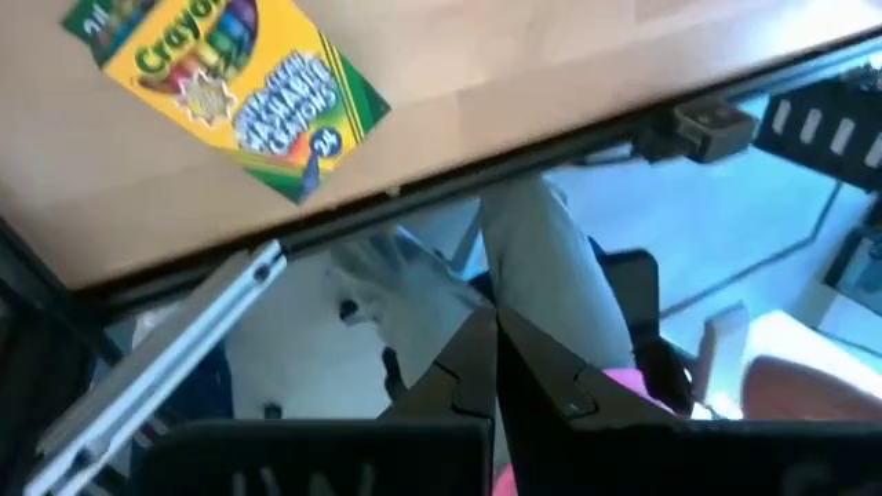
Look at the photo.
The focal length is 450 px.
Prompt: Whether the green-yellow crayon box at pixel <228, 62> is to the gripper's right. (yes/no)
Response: no

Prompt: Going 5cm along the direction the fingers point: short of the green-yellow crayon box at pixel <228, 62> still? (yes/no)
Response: yes

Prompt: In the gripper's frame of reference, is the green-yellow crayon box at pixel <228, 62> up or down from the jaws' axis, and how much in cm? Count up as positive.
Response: 6.7

